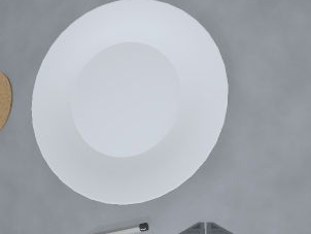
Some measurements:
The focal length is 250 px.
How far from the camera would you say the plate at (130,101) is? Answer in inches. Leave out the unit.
12.0
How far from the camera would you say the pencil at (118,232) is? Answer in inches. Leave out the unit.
11.3
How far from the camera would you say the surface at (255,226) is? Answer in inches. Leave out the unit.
10.3
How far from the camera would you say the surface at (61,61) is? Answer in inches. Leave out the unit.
12.7
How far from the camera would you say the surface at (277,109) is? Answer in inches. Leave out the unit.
10.7
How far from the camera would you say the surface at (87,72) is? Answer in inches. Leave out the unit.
12.7
